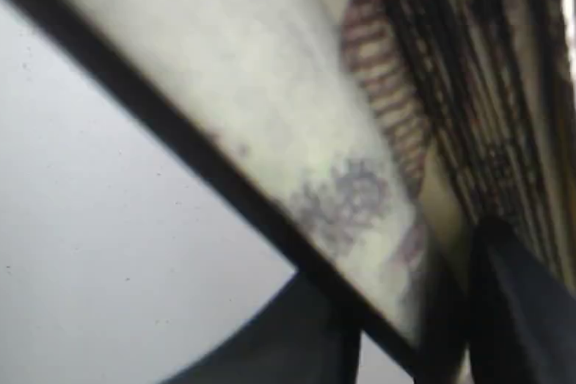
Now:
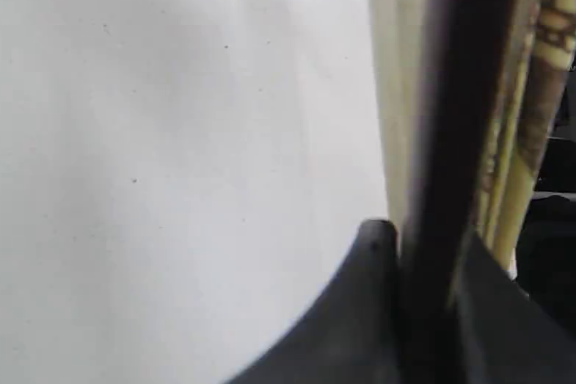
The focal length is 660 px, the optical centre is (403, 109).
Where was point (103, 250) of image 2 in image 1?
out of view
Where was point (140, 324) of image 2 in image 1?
out of view
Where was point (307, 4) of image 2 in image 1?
[216, 229]
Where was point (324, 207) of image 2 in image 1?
out of view
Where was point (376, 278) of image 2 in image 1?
on the gripper
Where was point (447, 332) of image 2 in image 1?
on the gripper
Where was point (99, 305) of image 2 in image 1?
out of view
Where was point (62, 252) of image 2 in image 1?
out of view
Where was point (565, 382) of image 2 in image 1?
on the gripper
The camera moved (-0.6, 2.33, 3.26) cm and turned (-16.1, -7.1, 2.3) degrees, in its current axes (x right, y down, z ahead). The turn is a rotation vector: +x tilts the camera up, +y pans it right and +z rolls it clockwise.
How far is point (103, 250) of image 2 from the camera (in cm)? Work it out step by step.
Same point in image 1: out of view, so can't triangulate
Depth ≈ 26.8 cm
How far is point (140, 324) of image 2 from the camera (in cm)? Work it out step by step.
Same point in image 1: out of view, so can't triangulate
Depth ≈ 28.3 cm
